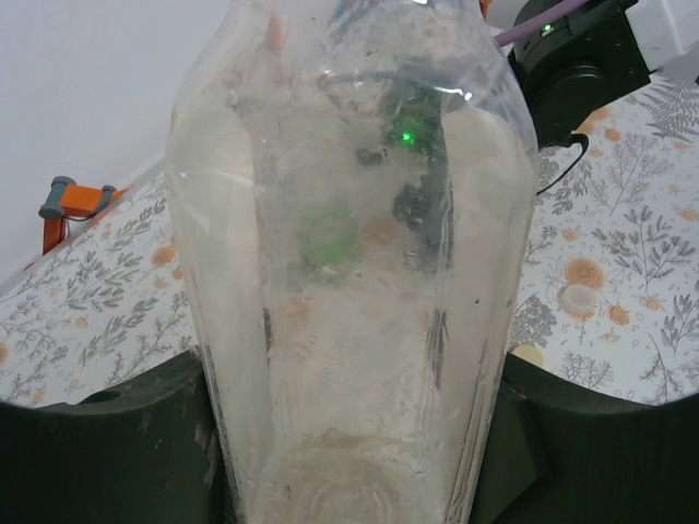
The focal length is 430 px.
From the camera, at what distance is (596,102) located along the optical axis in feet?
0.841

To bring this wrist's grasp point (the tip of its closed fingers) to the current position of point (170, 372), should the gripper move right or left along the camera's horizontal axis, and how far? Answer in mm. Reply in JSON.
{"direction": "left", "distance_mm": 38}

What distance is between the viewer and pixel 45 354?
1.613 ft

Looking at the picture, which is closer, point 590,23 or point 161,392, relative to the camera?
point 161,392

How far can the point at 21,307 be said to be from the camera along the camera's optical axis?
1.741ft

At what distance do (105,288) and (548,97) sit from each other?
522 mm

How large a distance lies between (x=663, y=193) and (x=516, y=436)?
58.7 cm

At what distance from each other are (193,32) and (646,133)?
0.646 meters

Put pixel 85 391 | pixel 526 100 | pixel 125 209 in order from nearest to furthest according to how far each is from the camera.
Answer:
pixel 526 100 → pixel 85 391 → pixel 125 209

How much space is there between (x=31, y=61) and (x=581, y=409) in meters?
0.626

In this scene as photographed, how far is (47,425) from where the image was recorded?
0.146 ft

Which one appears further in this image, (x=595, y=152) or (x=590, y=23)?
(x=595, y=152)

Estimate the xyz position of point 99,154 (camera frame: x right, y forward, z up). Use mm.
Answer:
(-346, 597, 153)

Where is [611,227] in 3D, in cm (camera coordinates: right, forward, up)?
(31.3, 49.9, 4.2)

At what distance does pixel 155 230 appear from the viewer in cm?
57.4

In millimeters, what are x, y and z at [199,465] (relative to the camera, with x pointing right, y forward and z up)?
(-28, 82, -39)

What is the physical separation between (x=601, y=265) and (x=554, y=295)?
68 mm

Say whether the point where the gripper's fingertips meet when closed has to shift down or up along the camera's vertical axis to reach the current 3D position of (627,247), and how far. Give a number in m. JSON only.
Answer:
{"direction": "up", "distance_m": 0.037}

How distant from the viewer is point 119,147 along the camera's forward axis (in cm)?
61.4

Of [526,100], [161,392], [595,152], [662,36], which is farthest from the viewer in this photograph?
[595,152]

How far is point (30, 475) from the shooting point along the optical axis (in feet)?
0.144

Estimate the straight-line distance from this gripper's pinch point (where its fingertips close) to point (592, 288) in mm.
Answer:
411

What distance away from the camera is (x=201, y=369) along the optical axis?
0.302ft

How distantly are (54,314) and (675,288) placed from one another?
71.3 centimetres

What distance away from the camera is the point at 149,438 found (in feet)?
0.201

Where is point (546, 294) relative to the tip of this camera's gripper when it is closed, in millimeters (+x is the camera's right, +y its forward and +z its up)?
(218, 315, -15)

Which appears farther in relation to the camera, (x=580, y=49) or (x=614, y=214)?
(x=614, y=214)
